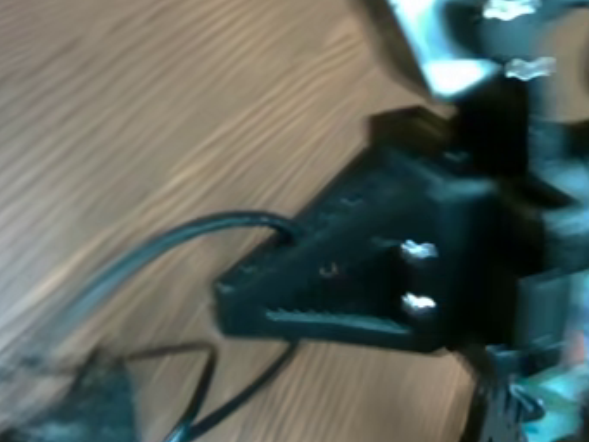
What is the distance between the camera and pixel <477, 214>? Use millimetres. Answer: 167 mm.
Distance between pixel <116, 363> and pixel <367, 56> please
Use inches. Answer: 18.1 in.
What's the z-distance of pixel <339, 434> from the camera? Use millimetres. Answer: 455 mm.
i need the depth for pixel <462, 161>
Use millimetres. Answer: 177 mm.
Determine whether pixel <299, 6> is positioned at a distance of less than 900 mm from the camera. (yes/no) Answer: Yes.
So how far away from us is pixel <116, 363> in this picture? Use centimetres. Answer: 37.5 cm.
